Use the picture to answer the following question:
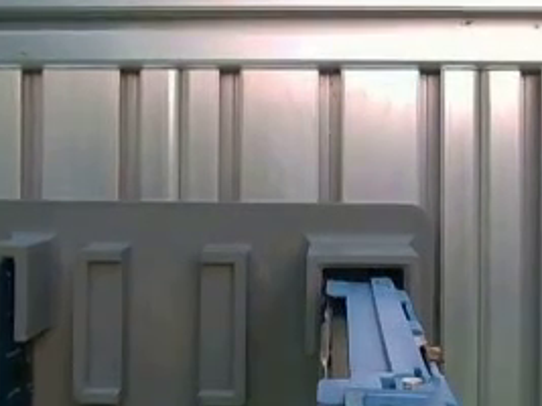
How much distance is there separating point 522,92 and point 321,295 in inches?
4.51

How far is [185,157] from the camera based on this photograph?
1.051 ft

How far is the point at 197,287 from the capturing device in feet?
1.025

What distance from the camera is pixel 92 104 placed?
1.057 feet

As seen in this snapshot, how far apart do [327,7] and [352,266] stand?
0.339 ft

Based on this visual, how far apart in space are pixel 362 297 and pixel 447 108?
10.2 centimetres

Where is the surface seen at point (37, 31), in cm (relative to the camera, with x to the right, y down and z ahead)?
(-9.2, -6.8, 32.2)

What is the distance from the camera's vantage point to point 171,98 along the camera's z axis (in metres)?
0.320

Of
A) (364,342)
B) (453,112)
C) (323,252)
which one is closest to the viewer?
(364,342)

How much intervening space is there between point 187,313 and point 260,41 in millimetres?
109

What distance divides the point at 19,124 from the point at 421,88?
160 mm

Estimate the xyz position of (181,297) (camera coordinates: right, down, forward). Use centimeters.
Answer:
(-3.3, 3.6, 31.4)

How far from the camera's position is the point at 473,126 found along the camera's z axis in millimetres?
311

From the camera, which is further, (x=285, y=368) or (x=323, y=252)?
(x=285, y=368)

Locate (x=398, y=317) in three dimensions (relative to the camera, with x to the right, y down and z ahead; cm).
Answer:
(3.4, 3.0, 21.4)

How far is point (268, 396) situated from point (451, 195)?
0.344 feet

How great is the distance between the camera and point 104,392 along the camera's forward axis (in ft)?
1.022

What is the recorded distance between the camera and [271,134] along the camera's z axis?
0.318 metres

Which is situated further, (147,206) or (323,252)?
(147,206)

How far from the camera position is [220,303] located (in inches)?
12.12

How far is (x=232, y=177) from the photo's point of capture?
320mm

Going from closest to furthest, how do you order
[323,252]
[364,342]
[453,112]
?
[364,342] → [323,252] → [453,112]

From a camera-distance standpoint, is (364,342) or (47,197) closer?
(364,342)
